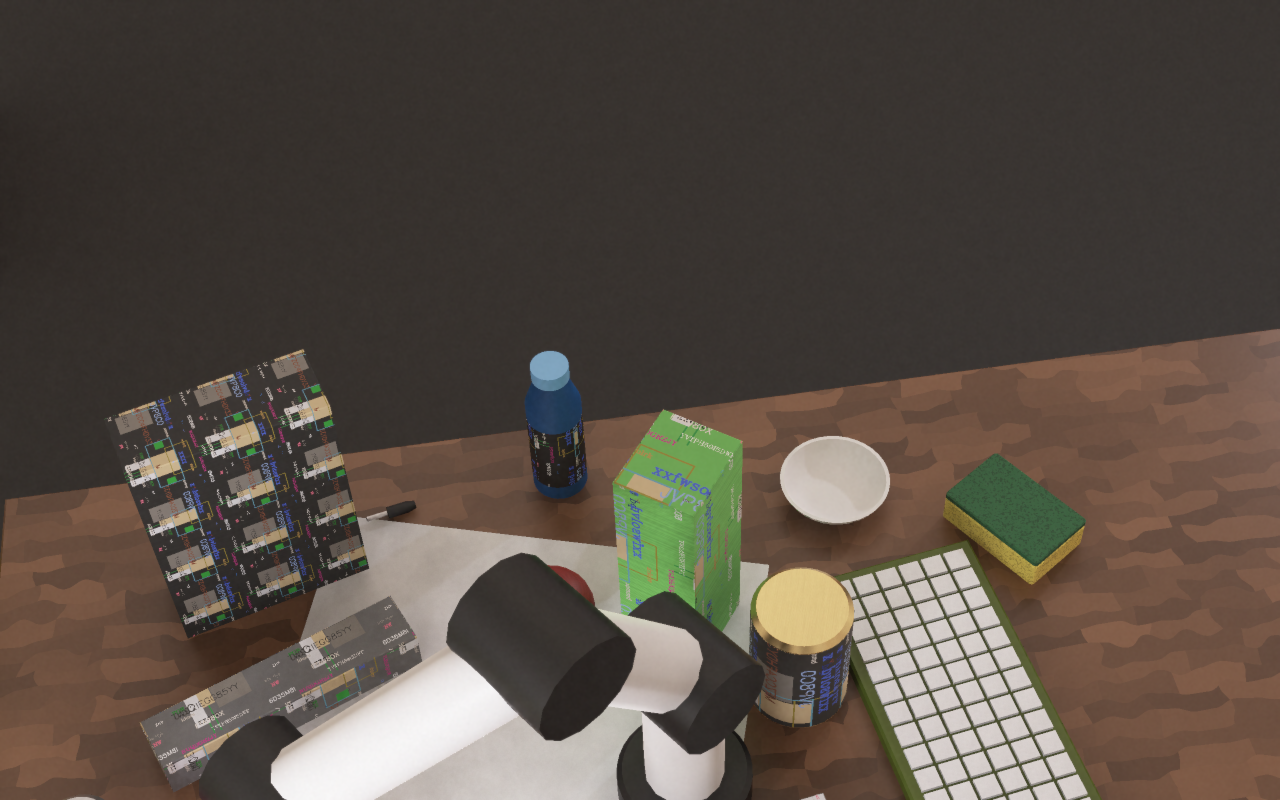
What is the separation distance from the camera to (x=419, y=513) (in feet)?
5.090

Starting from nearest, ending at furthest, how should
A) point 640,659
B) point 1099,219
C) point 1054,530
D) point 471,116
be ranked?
point 640,659 → point 1054,530 → point 1099,219 → point 471,116

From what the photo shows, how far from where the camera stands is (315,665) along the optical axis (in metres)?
1.416

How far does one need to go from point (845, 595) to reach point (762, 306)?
1.295 metres

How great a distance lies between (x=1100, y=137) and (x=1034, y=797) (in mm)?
1663

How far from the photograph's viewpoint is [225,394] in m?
1.369

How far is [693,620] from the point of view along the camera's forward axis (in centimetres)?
124.6

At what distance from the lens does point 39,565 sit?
152.9 cm

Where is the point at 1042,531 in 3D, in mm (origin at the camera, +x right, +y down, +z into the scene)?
(315, 103, 1483)

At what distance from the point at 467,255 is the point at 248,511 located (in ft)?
4.369

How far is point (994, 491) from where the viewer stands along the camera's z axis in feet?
4.952

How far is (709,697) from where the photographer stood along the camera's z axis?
1206mm

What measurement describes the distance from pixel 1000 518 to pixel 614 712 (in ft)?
1.118

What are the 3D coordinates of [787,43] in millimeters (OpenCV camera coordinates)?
(232, -560, 2980)

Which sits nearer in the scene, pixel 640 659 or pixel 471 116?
pixel 640 659

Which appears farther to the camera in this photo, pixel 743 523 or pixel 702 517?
pixel 743 523

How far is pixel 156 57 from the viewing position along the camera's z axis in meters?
3.004
